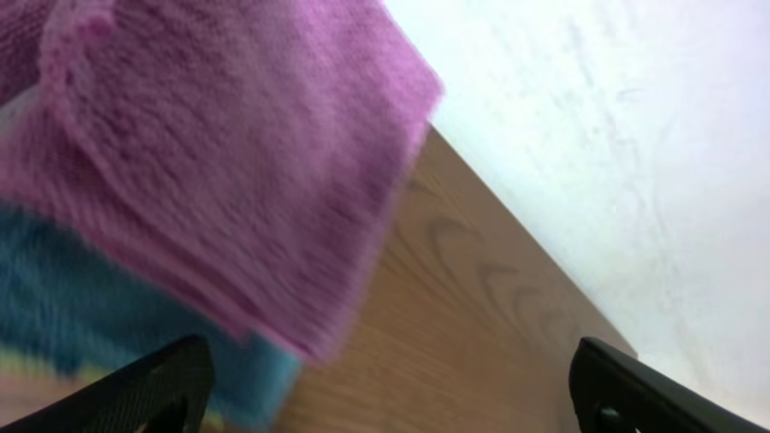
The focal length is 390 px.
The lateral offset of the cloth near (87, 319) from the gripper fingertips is 5.7 in to the left.
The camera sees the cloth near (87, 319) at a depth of 7.3 in.
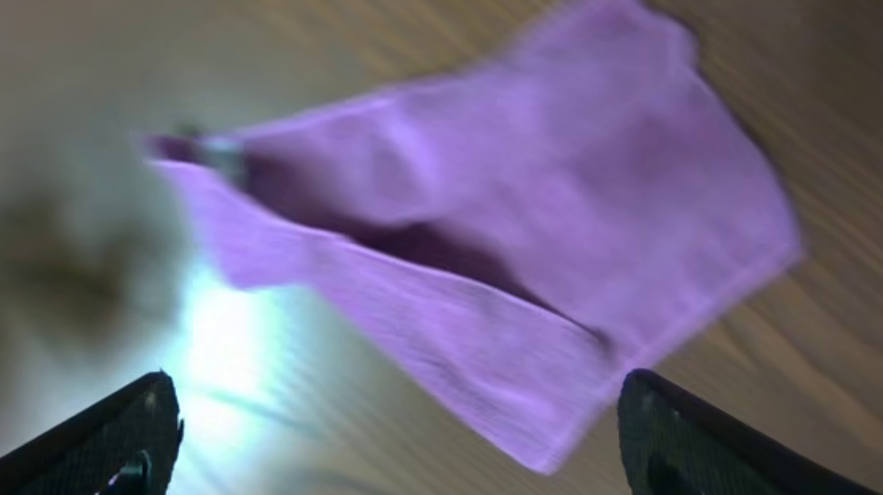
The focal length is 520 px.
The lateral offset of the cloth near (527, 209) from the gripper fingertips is 2.9 in to the right.
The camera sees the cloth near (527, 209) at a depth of 10.9 in.
